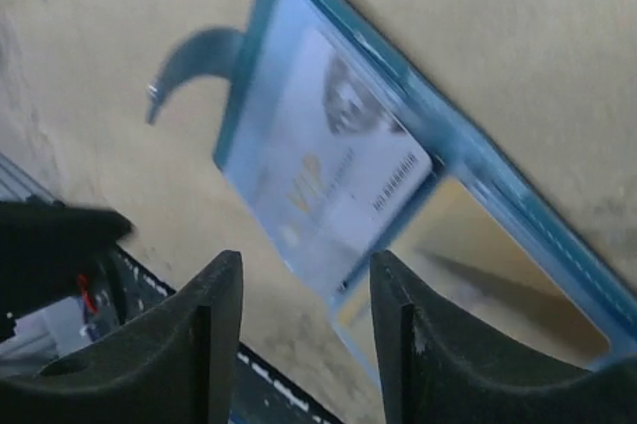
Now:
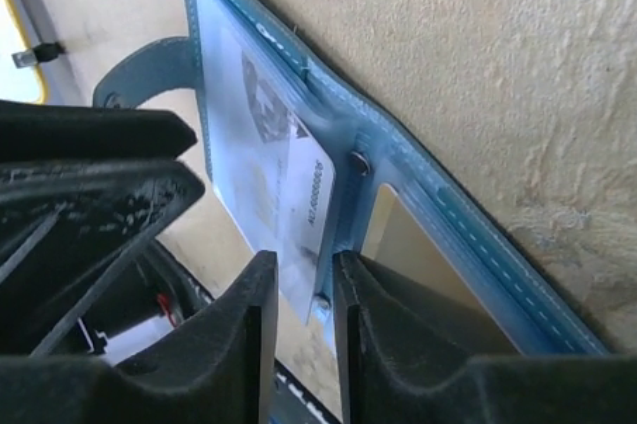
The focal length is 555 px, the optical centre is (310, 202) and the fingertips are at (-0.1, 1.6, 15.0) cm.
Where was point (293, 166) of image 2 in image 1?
[370, 157]
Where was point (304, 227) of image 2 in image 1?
[364, 211]
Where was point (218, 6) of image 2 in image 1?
[311, 9]
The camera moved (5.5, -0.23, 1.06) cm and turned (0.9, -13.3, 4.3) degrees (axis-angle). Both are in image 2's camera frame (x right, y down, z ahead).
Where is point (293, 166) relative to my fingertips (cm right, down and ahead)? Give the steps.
In image 1: (370, 157)
Lens distortion: small
With the camera's turn undone = (370, 157) rotated by (-0.9, 13.3, -4.3) degrees = (502, 154)
Parallax in x = 502 - 293 = 209 px
Pixels from centre = 502 - 310 = 192 px
Depth = (focal length * move right - pixels from centre * move ahead) / parallax = (555 * 5.5 - 192 * 1.06) / 209 = (3052.5 - 203.52) / 209 = 2848.98 / 209 = 13.6 cm
Right of the camera = (x - centre x) * depth / focal length = (293 - 310) * 13.6 / 555 = -0.4 cm
Down from the camera = (y - centre y) * depth / focal length = (166 - 202) * 13.6 / 555 = -0.9 cm
Offset = (right, down, depth) - fingertips = (-0.4, -0.9, 13.6) - (-0.1, 1.6, 15.0) = (-0.3, -2.5, -1.4) cm
If I closed now, would that point be between the fingertips? no
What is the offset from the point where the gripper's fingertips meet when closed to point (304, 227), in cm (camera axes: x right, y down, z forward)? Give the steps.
In image 1: (364, 211)
Lens distortion: small
With the camera's turn undone = (364, 211) rotated by (-0.9, 13.3, -4.3) degrees = (500, 211)
Parallax in x = 500 - 304 = 196 px
Pixels from centre = 500 - 310 = 190 px
Depth = (focal length * move right - pixels from centre * move ahead) / parallax = (555 * 5.5 - 190 * 1.06) / 196 = (3052.5 - 201.4) / 196 = 2851.1 / 196 = 14.5 cm
Right of the camera = (x - centre x) * depth / focal length = (304 - 310) * 14.5 / 555 = -0.2 cm
Down from the camera = (y - centre y) * depth / focal length = (227 - 202) * 14.5 / 555 = 0.7 cm
Offset = (right, down, depth) - fingertips = (-0.2, 0.7, 14.5) - (-0.1, 1.6, 15.0) = (-0.1, -0.9, -0.5) cm
If I closed now, would that point be between the fingertips? yes
